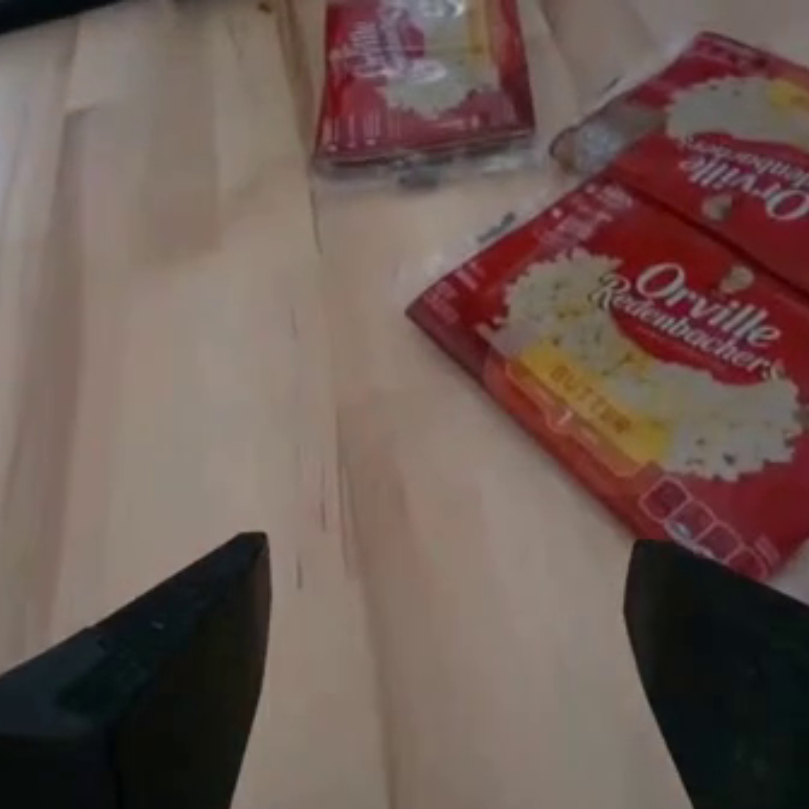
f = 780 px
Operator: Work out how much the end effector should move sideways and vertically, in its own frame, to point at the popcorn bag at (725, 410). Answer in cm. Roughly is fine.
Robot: Move 10 cm right and 2 cm down.
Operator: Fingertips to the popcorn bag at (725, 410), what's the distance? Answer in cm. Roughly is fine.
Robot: 17 cm in a straight line.
